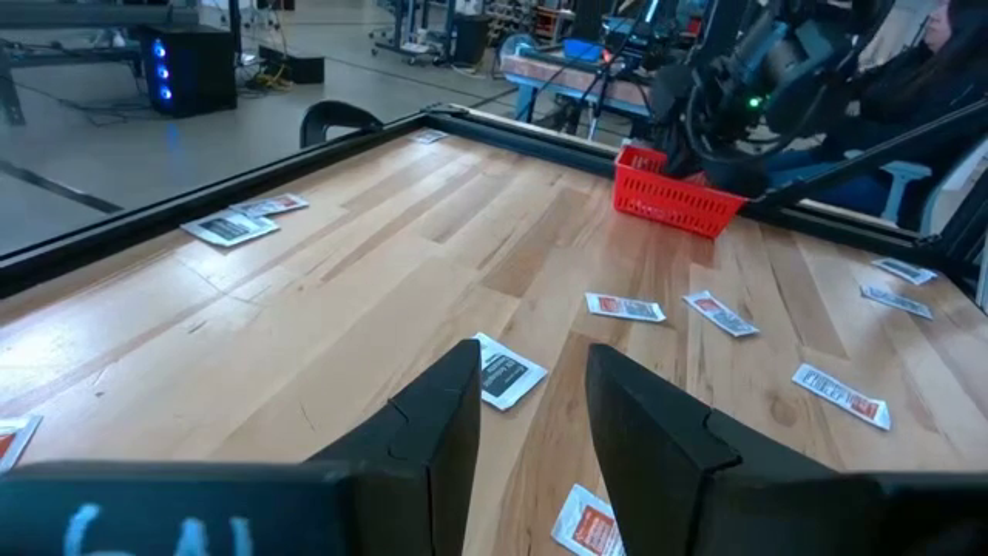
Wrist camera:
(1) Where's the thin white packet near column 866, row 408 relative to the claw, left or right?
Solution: Right
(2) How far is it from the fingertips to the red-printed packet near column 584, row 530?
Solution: ~16.6 centimetres
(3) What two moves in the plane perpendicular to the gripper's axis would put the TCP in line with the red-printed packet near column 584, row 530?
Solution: Right: 3.1 centimetres, down: 13.8 centimetres
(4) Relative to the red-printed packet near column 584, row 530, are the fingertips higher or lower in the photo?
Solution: Higher
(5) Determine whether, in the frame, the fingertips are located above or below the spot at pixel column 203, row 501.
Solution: Above
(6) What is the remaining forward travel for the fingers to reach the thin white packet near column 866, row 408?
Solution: ~21.1 centimetres
